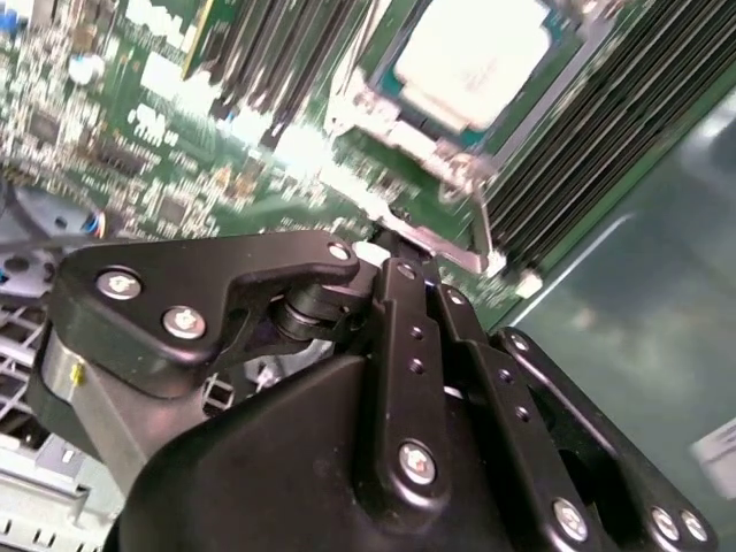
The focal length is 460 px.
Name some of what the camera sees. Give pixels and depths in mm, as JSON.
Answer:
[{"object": "cpu", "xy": [470, 52], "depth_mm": 160}, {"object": "socket", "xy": [386, 128], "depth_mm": 177}]

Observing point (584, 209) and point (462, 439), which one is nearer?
point (462, 439)

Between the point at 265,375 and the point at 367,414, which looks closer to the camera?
the point at 367,414

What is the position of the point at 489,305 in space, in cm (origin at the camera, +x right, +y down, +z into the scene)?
(6.1, 1.6, 22.7)

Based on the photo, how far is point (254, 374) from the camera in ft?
0.892

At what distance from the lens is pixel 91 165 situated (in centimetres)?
19.5

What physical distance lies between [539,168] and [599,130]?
2.6cm

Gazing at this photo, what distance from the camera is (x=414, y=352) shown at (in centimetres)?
8.7

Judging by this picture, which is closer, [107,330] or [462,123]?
[107,330]

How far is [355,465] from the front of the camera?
0.215 feet

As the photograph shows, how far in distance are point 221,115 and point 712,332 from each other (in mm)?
177

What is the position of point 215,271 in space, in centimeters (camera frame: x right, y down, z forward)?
(-2.8, 0.0, 8.5)

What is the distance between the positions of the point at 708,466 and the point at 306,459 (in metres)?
0.115

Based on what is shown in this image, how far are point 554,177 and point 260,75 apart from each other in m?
0.124

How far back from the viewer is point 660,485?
8.8 centimetres

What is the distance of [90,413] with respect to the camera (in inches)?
2.76

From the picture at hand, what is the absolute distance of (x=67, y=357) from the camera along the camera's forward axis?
70mm

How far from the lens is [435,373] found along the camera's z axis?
84mm
